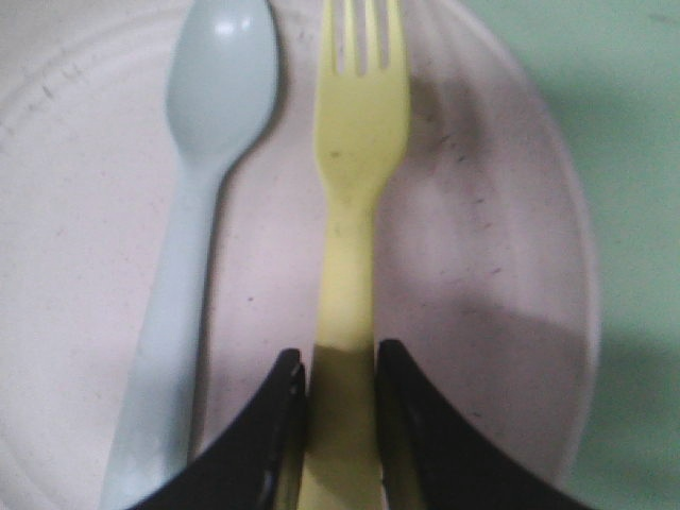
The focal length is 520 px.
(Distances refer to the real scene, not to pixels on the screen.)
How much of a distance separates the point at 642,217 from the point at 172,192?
138 millimetres

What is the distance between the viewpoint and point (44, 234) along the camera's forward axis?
0.510ft

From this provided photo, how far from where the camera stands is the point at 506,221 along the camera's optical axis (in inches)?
5.89

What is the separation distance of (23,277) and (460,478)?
14.0cm

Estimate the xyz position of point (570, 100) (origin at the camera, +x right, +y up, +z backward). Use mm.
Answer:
(70, 43, -158)

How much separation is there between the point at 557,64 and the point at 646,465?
0.118m

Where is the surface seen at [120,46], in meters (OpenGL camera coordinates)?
(-0.064, 0.058, -0.156)

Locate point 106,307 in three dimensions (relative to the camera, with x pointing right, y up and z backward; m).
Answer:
(-0.067, -0.019, -0.152)

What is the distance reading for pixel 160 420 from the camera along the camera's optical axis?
14.6 cm

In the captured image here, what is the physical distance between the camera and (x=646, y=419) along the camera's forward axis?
5.82 inches

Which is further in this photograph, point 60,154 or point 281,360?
point 60,154

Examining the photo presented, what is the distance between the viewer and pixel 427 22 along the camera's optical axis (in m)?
0.144

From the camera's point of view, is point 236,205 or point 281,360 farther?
point 236,205

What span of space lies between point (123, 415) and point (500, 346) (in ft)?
0.345

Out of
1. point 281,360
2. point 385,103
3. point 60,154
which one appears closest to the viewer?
point 281,360

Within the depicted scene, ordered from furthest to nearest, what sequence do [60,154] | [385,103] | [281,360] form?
[60,154]
[385,103]
[281,360]

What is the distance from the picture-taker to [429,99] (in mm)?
153

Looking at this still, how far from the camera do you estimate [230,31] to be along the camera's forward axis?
0.147 meters

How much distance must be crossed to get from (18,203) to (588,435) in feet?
0.583

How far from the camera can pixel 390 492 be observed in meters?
0.098

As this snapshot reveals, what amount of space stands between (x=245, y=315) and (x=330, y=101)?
0.211 ft

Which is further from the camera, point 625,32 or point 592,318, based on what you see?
point 625,32

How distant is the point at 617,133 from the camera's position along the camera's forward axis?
15.7 cm
